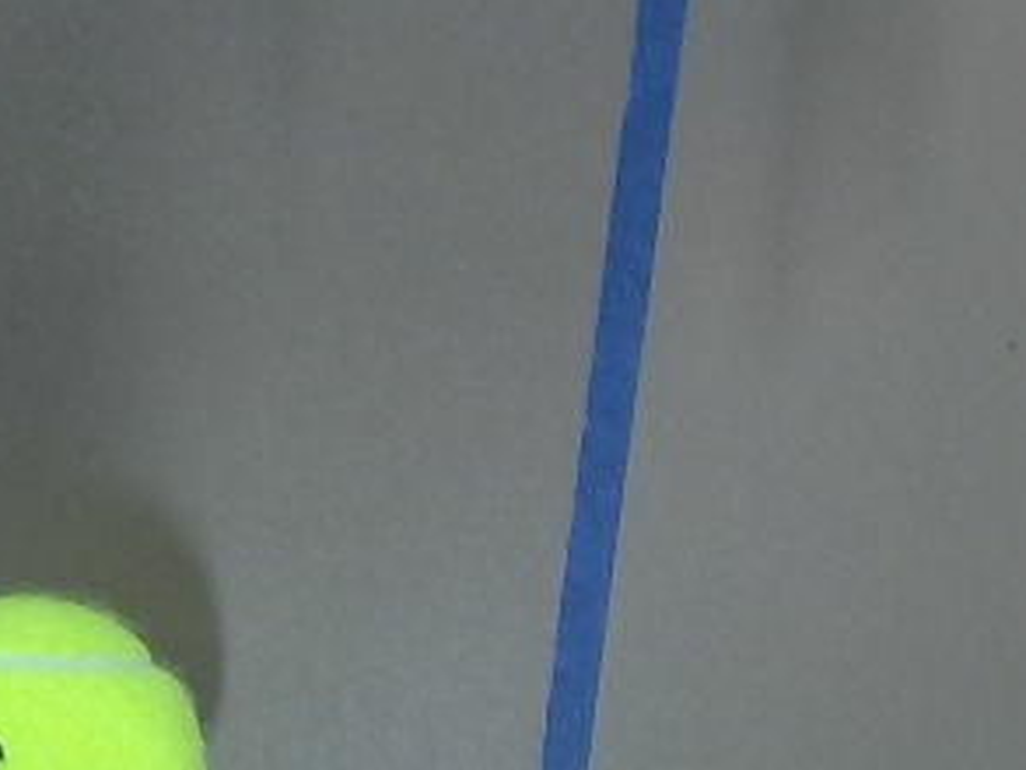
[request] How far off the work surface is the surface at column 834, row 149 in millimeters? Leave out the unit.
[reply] 0
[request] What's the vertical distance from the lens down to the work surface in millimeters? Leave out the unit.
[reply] 323
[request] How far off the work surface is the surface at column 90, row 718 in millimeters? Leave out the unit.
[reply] 53
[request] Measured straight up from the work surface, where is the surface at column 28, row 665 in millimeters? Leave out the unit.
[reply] 49
